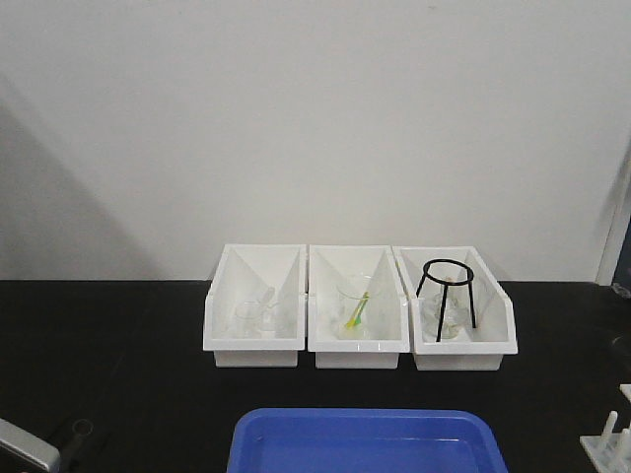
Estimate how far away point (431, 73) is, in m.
0.85
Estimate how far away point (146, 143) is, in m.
0.90
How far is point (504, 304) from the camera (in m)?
0.77
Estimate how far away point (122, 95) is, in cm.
86.7
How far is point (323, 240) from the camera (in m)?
0.98
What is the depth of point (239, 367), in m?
0.77
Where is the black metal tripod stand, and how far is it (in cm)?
(426, 265), 90.9 cm
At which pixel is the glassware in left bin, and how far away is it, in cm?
(265, 320), 87.6 cm
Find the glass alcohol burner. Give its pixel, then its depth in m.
(432, 291), 0.939 m
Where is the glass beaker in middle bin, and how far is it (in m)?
(356, 316), 0.837 m
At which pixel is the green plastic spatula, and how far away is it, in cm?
(358, 321), 84.3 cm
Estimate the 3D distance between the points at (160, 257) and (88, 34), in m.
0.43
